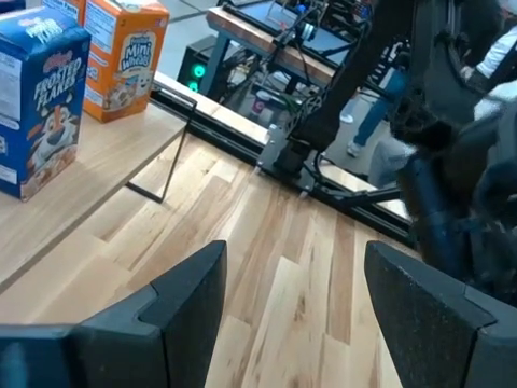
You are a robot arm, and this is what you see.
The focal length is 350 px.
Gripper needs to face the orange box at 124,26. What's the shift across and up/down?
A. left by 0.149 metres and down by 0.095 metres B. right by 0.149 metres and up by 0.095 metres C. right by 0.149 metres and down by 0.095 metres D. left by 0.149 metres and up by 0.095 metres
D
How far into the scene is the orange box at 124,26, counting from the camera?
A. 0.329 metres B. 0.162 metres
A
